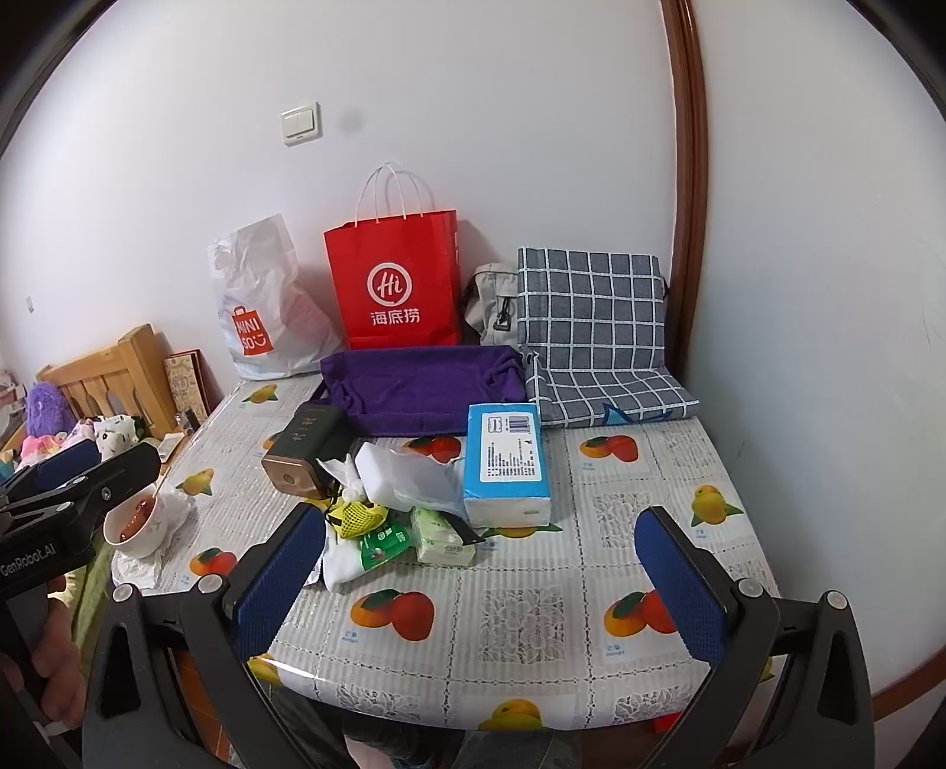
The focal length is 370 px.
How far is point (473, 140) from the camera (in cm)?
57.6
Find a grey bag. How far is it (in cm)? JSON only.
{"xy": [491, 294], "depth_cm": 65.4}
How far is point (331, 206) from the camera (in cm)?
64.4
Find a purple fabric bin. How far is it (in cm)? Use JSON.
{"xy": [405, 391], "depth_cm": 61.2}
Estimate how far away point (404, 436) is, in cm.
51.7
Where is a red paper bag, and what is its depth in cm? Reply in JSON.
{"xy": [395, 268], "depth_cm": 60.9}
